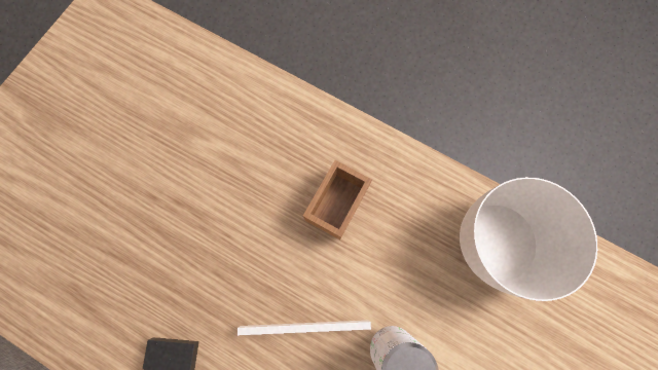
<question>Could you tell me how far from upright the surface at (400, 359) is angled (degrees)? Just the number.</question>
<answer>90</answer>
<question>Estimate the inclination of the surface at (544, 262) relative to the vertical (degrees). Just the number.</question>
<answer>20</answer>
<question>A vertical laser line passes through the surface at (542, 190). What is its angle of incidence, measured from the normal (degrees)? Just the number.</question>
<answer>86</answer>
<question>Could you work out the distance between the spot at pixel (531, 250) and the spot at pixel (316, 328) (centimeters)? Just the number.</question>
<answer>35</answer>
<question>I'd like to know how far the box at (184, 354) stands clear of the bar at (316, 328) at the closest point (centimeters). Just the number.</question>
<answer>6</answer>
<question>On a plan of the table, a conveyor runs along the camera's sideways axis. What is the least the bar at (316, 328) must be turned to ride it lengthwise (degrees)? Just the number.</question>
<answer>2</answer>
